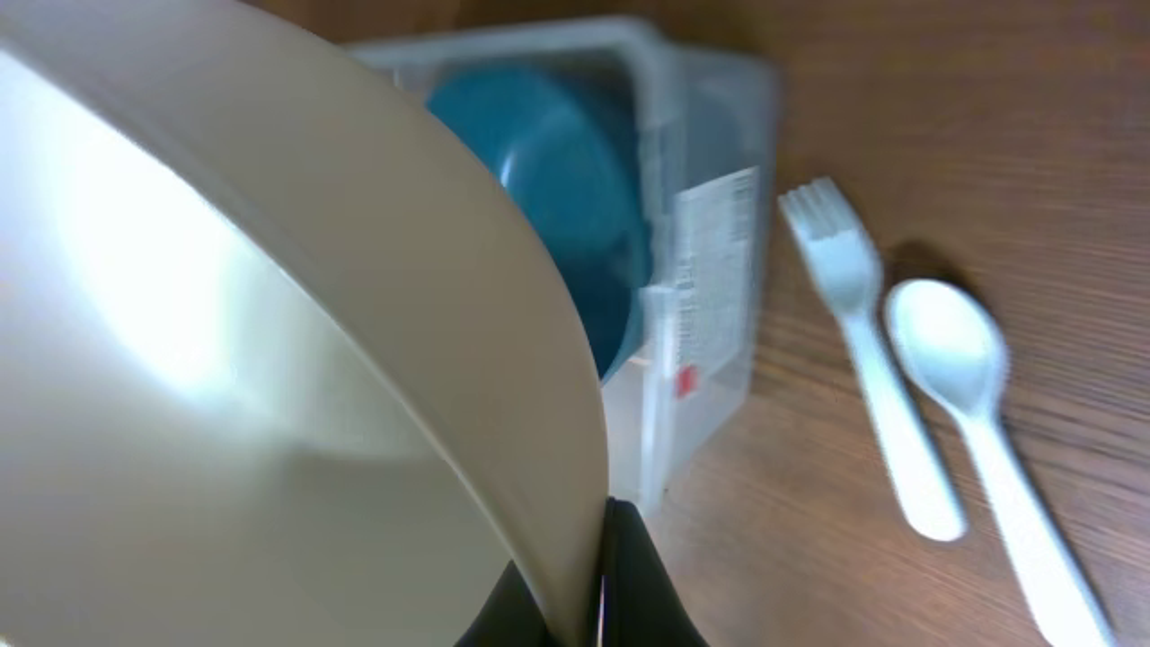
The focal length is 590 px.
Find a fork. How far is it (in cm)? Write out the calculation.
Pixel: (836, 248)
Endpoints: (810, 184), (952, 539)
Apparent span = sqrt((952 - 810)**2 + (539 - 184)**2) = 382 px
True span ~ 16.2 cm
Depth = focal length * true span / apparent span = 590 * 16.2 / 382 = 25.0 cm
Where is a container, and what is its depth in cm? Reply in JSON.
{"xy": [701, 92], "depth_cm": 19.1}
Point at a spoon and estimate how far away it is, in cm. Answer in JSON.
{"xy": [947, 342], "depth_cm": 21.7}
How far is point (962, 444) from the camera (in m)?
0.233
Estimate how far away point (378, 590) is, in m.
0.140
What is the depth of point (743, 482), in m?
0.318
